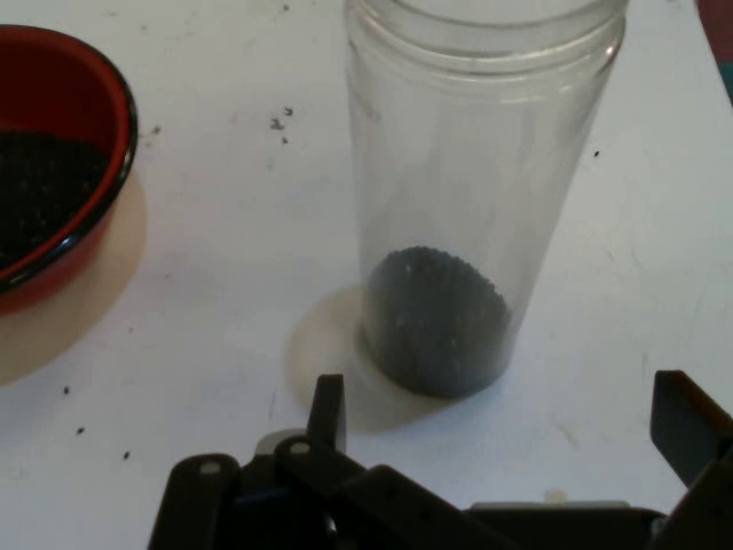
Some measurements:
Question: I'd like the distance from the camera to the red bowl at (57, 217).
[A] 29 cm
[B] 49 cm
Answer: A

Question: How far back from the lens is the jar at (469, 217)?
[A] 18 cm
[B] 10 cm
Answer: A

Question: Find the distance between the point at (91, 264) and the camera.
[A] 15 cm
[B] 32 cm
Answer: B

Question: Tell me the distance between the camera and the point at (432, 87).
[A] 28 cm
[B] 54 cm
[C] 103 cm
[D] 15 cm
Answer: D

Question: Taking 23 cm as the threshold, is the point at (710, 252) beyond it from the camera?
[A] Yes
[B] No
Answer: A

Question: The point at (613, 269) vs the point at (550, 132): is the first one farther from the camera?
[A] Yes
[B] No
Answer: A

